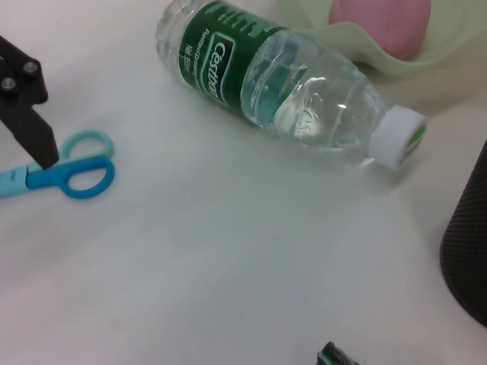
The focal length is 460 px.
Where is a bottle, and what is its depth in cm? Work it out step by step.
Pixel: (291, 85)
Edge pixels: (265, 129), (310, 39)
Span in the image = √((310 − 265)² + (129 − 39)²) = 101 px
True span ≈ 5.6 cm
Depth = focal length × true span / span in the image = 460 × 5.6 / 101 = 25.5 cm
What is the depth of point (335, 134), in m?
0.254
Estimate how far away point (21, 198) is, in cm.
29.2
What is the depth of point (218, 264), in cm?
25.1
